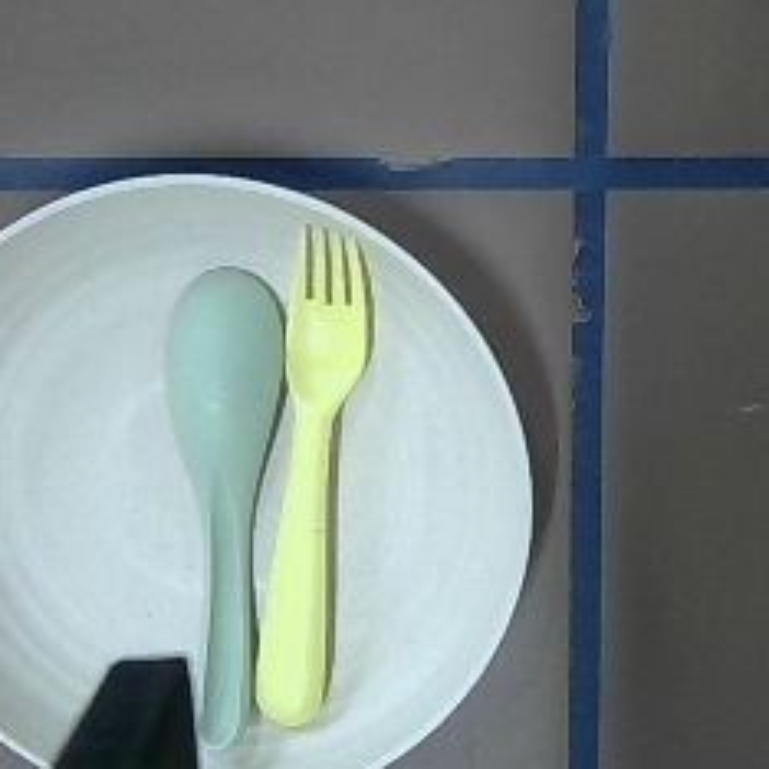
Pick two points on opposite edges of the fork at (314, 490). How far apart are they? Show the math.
Actual size ≈ 15.5 cm
Edge pixels: (293, 725), (337, 234)
Size in pixels = sqrt((337 - 293)^2 + (725 - 234)^2) = 493 px
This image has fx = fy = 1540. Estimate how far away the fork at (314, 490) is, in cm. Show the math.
Distance = focal length * actual size / size in pixels = 1540 * 15.5 / 493 = 48.4 cm
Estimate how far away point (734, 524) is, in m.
0.48
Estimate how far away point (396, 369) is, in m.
0.47
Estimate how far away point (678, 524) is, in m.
0.49
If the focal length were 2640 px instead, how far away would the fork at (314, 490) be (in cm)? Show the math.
Distance = focal length * actual size / size in pixels = 2640 * 15.5 / 493 = 83.0 cm
